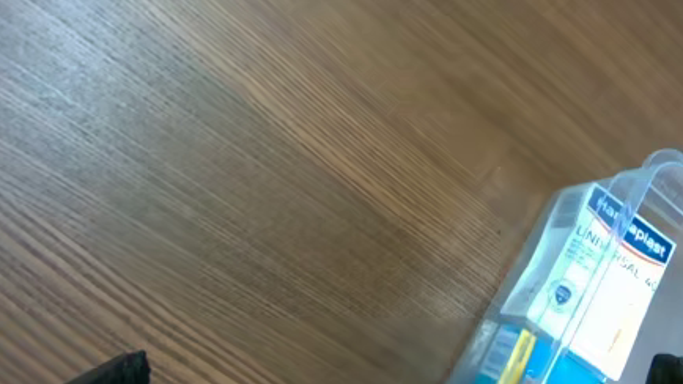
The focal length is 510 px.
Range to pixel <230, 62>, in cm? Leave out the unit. 32.0
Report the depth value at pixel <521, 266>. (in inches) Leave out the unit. 13.7
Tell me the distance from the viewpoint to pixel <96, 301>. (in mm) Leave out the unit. 291
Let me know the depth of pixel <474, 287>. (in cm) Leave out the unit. 34.3
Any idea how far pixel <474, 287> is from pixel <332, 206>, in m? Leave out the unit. 0.113
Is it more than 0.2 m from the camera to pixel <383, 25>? Yes.
